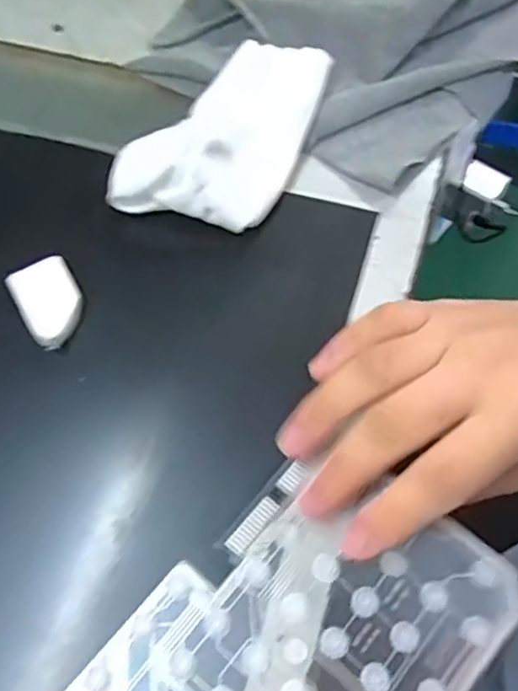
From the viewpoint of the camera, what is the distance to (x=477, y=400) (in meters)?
0.226

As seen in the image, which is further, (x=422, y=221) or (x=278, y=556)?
(x=422, y=221)

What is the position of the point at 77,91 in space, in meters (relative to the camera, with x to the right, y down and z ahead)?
(-0.103, -0.145, 0.377)

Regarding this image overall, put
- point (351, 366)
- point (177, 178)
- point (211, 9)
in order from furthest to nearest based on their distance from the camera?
point (211, 9), point (177, 178), point (351, 366)

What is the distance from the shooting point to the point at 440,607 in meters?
0.243

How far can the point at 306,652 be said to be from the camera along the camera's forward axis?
0.782 feet

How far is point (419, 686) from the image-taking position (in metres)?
0.234

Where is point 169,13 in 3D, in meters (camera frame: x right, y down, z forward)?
(-0.054, -0.201, 0.401)

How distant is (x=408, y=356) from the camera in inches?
9.29

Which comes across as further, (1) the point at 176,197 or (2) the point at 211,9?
(2) the point at 211,9

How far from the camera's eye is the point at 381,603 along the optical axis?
0.245 m

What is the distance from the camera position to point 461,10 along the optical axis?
0.376 meters

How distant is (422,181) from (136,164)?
0.476 feet

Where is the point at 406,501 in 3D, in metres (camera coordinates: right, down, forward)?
(0.051, 0.054, 0.224)

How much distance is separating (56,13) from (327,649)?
0.395m

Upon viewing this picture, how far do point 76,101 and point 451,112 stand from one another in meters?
0.210

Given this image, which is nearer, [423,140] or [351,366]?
[351,366]

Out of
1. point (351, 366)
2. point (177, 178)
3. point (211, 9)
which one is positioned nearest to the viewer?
point (351, 366)

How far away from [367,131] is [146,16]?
16.1 centimetres

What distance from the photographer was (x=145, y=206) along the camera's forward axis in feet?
1.067

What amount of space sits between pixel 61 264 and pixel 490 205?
2.114ft

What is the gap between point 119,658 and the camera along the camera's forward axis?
23.9cm

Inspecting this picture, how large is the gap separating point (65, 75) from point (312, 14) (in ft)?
0.479
